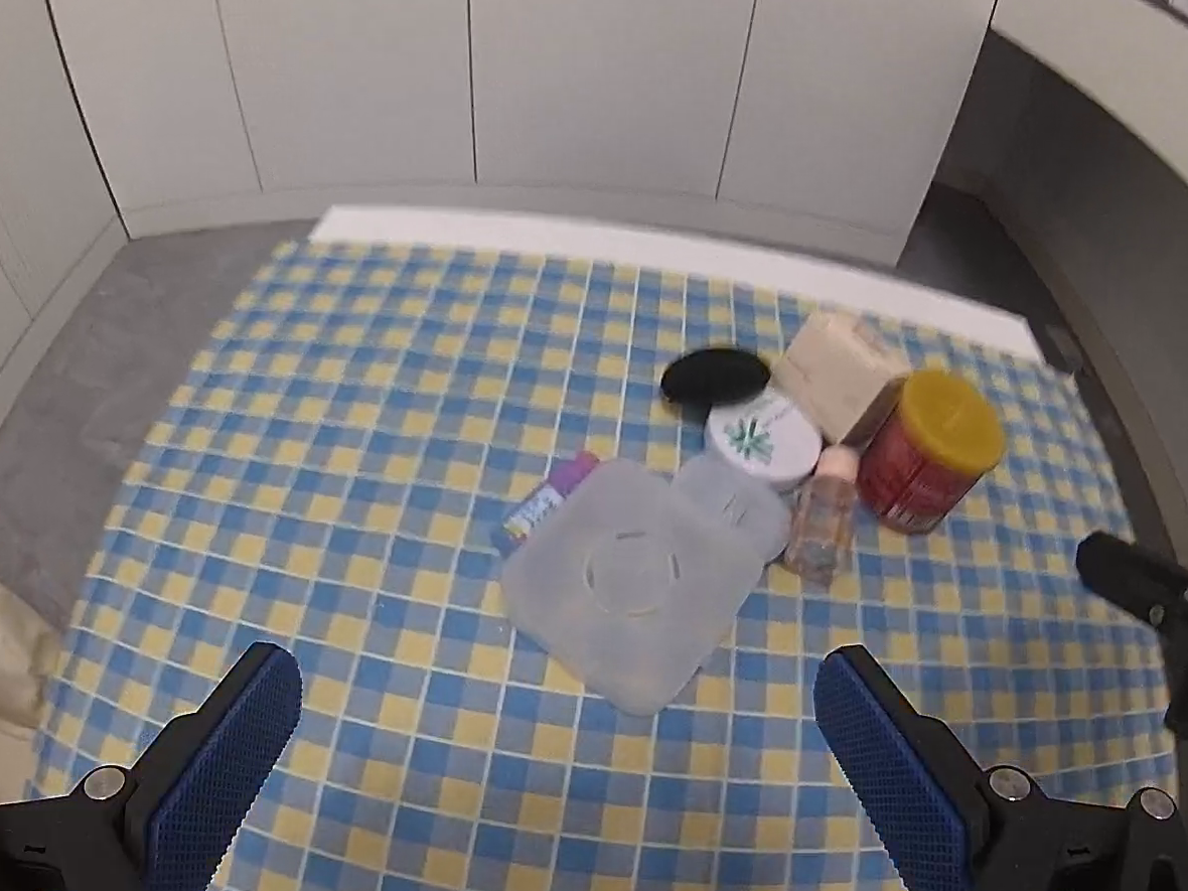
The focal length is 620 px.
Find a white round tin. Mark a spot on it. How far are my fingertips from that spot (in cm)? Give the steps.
Where the fingertips would meet: pixel (554, 636), depth ≈ 13.1 cm
White round tin: pixel (763, 440), depth ≈ 27.5 cm
Forward = object depth - fingertip depth = 27.5 - 13.1 = 14.4 cm
Right of the fingertips ≈ 9.6 cm
Down from the fingertips ≈ -5.1 cm
Total distance = √(forward² + right² + down²) = √(14.4² + 9.6² + (-5.1)²) = 18.0 cm
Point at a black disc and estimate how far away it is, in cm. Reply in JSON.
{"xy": [713, 380], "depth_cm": 29.4}
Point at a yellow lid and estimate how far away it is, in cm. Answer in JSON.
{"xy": [929, 450], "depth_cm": 22.3}
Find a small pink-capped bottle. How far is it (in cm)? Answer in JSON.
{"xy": [824, 515], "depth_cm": 25.5}
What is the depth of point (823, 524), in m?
0.254
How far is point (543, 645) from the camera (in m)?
0.225
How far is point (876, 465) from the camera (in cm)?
25.9
